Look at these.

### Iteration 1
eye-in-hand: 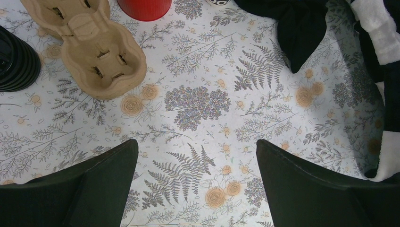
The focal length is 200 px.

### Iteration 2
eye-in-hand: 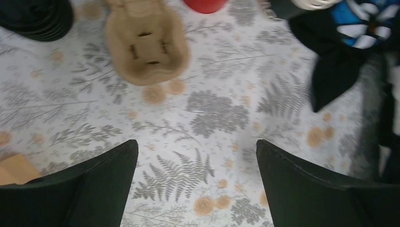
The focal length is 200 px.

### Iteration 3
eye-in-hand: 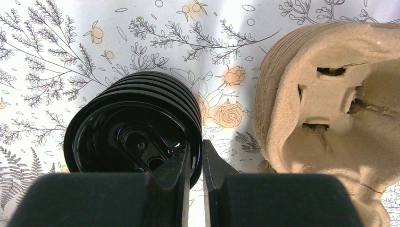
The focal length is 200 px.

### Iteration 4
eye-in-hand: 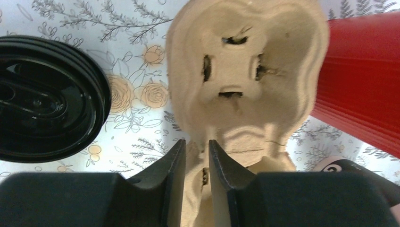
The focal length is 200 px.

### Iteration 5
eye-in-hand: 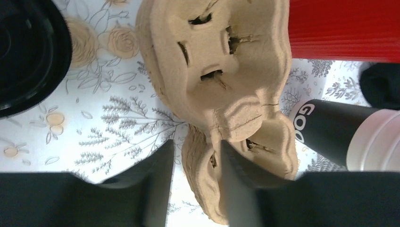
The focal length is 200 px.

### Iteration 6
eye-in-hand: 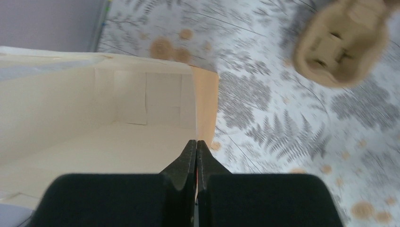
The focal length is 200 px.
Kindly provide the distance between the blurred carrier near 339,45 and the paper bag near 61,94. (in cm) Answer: 40.8 cm
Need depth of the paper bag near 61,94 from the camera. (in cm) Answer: 25.6 cm
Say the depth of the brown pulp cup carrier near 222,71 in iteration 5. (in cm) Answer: 18.3 cm
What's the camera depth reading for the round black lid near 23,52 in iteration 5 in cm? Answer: 12.0 cm
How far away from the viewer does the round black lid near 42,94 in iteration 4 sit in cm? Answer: 14.4 cm
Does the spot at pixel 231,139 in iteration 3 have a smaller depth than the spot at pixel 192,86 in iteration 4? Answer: No
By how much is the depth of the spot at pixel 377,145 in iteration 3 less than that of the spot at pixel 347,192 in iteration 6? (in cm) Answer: 25.5 cm
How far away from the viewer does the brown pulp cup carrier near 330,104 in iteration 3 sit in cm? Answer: 15.8 cm
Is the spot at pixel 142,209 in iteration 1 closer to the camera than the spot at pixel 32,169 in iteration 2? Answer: No
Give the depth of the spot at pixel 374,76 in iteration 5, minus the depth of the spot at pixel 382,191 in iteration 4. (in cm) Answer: 11.7 cm
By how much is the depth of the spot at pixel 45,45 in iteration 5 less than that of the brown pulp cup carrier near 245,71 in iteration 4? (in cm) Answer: 5.3 cm
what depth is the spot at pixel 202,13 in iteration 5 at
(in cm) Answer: 15.4 cm
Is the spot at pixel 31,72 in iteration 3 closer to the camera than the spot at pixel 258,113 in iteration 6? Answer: Yes
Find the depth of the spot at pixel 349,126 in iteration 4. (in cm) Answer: 16.6 cm
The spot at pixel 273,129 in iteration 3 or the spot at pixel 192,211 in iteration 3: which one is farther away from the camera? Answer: The spot at pixel 192,211 in iteration 3
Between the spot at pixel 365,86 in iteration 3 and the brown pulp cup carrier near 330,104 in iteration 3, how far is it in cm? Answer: 2.6 cm
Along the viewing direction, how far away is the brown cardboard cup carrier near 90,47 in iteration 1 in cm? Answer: 31.4 cm
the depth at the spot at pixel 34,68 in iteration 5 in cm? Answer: 12.5 cm
